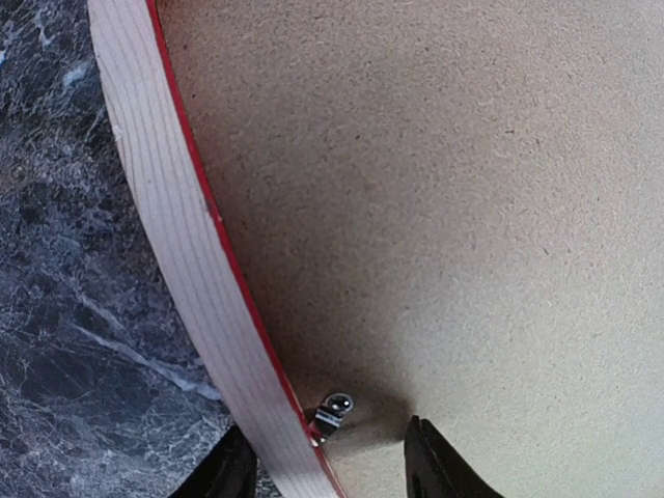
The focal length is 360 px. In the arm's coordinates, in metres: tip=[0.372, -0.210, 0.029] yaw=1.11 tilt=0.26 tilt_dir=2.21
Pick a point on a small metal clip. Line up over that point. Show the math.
Small metal clip: pixel (334, 410)
Going straight down, the gripper lands at: (330, 432)
Error right in the picture ~ 0.001 m
Error up in the picture ~ 0.007 m
Picture right, in the arm's axes = (cos(yaw), sin(yaw)) = (cos(1.11), sin(1.11)) = (0.445, 0.896)
Picture up, in the arm's axes = (-sin(yaw), cos(yaw)) = (-0.896, 0.445)
Move = error right * picture right + error up * picture up = 0.001 * (0.445, 0.896) + 0.007 * (-0.896, 0.445) = (-0.006, 0.004) m
Goal = tip + move = (0.372, -0.210) + (-0.006, 0.004) = (0.366, -0.206) m
Distance to move = sqrt((-0.006)**2 + 0.004**2) = 0.007 m
Lined up before moving (within 0.02 m)? 0.007 < 0.02, so yes
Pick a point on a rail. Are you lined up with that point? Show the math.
Rail: pixel (171, 239)
Going straight down, the gripper lands at: (330, 432)
Error right in the picture ~ -0.036 m
Error up in the picture ~ 0.059 m
Picture right, in the arm's axes = (cos(yaw), sin(yaw)) = (cos(1.11), sin(1.11)) = (0.445, 0.896)
Picture up, in the arm's axes = (-sin(yaw), cos(yaw)) = (-0.896, 0.445)
Move = error right * picture right + error up * picture up = -0.036 * (0.445, 0.896) + 0.059 * (-0.896, 0.445) = (-0.069, -0.006) m
Goal = tip + move = (0.372, -0.210) + (-0.069, -0.006) = (0.303, -0.216) m
Distance to move = sqrt((-0.069)**2 + (-0.006)**2) = 0.069 m
Lined up (within 0.02 m)? 0.069 >= 0.02, so no
